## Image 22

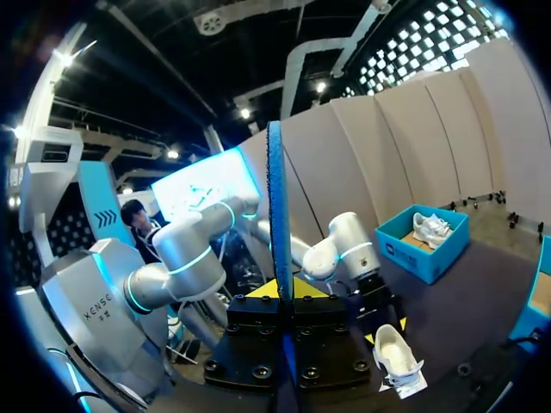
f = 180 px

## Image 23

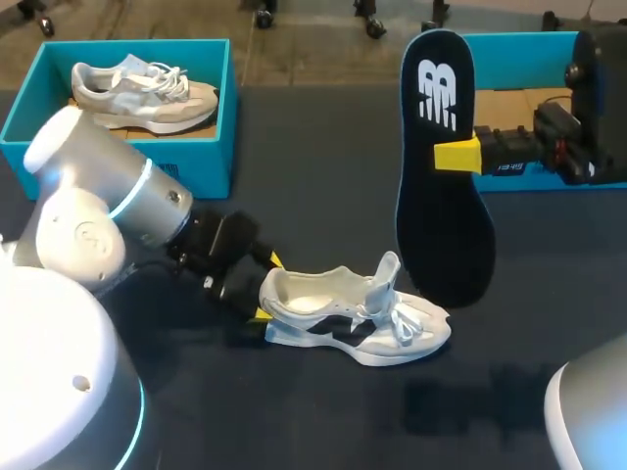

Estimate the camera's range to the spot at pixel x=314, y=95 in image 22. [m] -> about 5.08m
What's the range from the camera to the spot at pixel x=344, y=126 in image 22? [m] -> about 1.72m
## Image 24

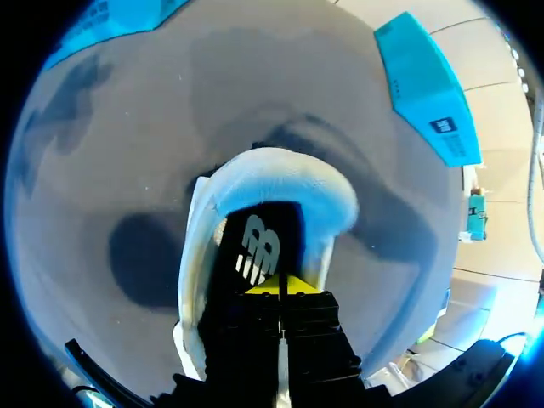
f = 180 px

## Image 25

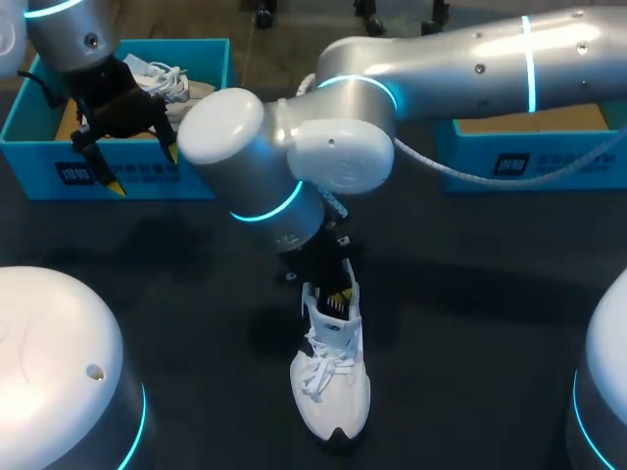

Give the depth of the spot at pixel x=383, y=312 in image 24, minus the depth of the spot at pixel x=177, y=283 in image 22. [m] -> -0.06m
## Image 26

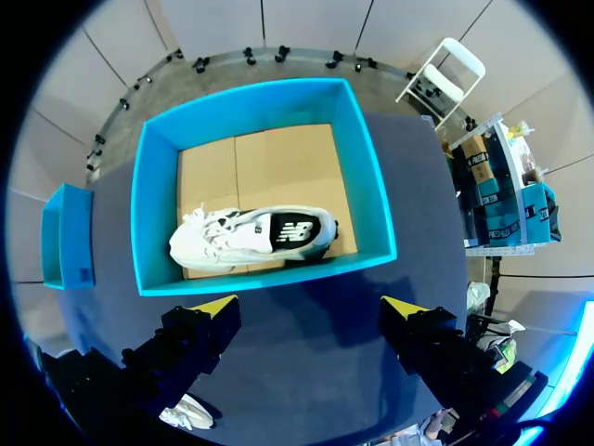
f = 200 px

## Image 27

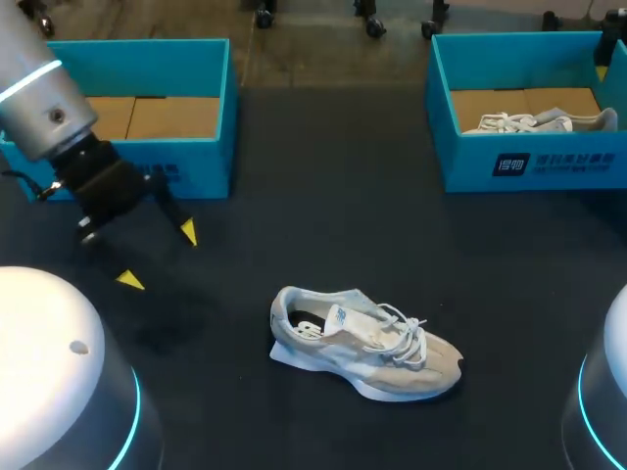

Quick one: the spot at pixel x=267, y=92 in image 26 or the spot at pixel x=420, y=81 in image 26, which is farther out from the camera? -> the spot at pixel x=420, y=81 in image 26
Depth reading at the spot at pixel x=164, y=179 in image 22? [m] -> about 1.49m
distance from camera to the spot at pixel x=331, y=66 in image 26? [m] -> about 1.31m
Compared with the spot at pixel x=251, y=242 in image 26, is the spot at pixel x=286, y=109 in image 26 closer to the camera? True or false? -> false
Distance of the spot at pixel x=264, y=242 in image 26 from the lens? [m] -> about 0.24m
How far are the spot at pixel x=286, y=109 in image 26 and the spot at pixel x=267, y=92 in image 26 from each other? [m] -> about 0.06m
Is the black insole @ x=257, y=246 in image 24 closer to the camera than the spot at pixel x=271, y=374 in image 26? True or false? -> true
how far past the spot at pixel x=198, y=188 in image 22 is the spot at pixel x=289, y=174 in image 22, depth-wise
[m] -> about 0.31m
